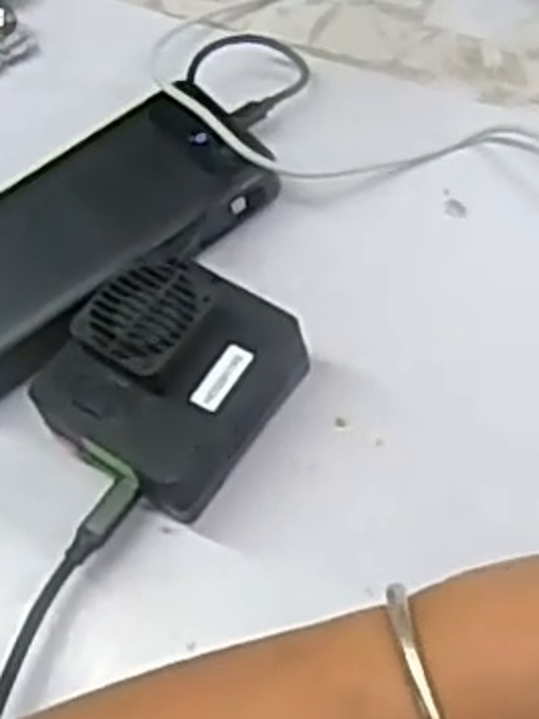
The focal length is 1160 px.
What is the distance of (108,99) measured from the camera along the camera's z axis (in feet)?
1.824

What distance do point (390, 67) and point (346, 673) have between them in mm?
327

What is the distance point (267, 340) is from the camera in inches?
17.06

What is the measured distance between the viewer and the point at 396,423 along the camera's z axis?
0.443 metres

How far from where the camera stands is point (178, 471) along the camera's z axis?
0.418 meters

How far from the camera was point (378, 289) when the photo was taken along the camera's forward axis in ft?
1.546

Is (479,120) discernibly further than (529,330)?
Yes

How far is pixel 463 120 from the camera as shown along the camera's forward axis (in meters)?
0.505

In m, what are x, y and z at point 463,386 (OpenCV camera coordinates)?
(0.074, 0.010, 0.444)

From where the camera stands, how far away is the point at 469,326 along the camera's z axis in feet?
1.496

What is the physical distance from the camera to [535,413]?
0.433m

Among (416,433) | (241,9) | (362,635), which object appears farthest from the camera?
(241,9)

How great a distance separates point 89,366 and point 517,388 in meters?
0.158

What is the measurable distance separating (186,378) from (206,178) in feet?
0.317

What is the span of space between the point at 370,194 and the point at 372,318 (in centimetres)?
6.1

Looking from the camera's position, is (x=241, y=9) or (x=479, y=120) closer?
(x=479, y=120)

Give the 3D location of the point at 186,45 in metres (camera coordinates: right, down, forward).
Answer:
(-0.040, -0.146, 0.535)

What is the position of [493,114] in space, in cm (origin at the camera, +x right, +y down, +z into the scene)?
(10.0, -10.9, 50.5)

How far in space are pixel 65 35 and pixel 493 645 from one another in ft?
1.355

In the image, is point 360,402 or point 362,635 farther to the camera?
point 360,402

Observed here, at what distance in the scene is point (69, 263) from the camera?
1.541ft

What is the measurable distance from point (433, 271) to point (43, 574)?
0.598 ft

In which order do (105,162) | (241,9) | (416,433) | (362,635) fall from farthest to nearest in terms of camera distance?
(241,9)
(105,162)
(416,433)
(362,635)
